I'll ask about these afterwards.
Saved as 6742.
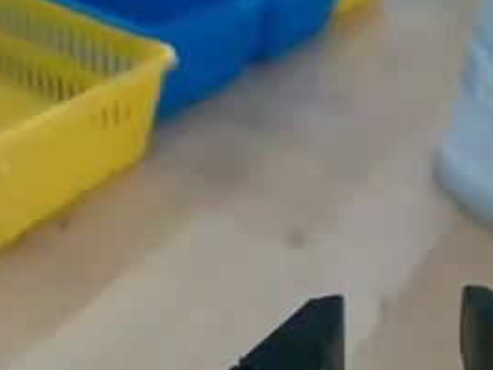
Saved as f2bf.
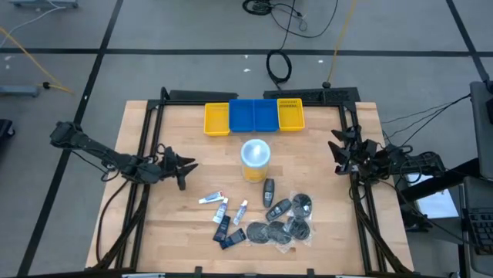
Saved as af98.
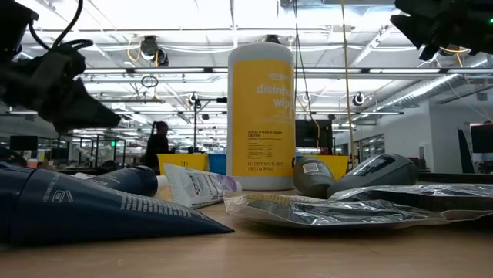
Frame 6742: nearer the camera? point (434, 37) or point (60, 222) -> Point (60, 222).
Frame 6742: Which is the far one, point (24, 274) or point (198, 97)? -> Point (198, 97).
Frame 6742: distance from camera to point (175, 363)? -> 21.2 cm.
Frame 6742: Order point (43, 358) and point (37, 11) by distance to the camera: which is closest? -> Point (43, 358).
